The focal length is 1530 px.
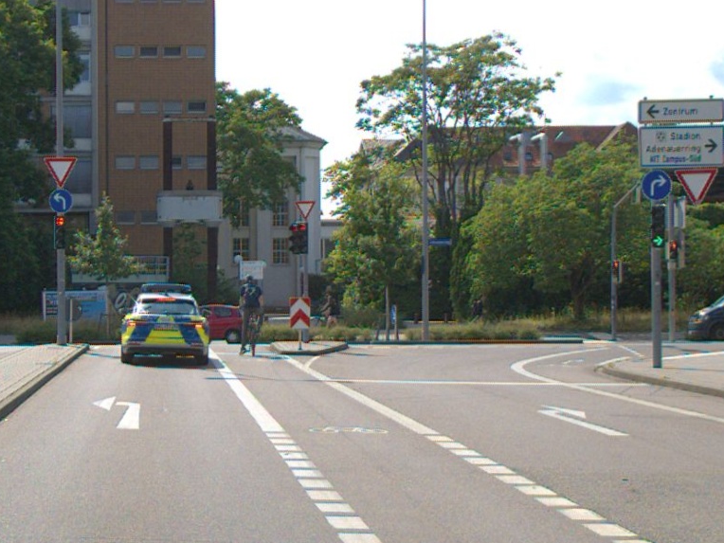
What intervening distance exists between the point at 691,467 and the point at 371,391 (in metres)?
10.2

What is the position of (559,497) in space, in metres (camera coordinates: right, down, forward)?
(1.55, 1.71, 12.42)

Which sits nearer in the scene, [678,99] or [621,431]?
[621,431]

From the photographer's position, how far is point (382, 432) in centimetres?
1745

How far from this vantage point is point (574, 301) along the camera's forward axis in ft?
242

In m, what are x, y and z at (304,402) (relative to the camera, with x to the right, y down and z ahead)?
(-0.82, 1.78, 21.90)

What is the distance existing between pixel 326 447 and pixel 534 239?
55.1m

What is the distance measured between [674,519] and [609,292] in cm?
6955

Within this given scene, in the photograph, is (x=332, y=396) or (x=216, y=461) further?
(x=332, y=396)

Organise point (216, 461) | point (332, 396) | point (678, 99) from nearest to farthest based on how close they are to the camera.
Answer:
point (216, 461), point (332, 396), point (678, 99)

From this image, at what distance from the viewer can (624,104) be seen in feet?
105

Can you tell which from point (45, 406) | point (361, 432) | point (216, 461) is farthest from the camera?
point (45, 406)

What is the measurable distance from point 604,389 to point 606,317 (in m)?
47.8

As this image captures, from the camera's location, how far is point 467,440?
16.8 meters

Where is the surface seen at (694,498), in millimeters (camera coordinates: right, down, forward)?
(2613, 1723, 12538)

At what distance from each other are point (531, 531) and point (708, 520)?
143 cm

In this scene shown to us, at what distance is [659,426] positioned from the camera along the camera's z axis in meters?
19.2

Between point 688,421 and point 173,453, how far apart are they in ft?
26.0

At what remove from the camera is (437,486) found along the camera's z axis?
12.8 meters

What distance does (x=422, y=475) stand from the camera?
13505mm

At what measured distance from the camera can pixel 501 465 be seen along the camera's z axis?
47.2 feet

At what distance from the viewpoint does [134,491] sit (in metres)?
11.8

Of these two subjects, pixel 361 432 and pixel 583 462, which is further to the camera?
pixel 361 432
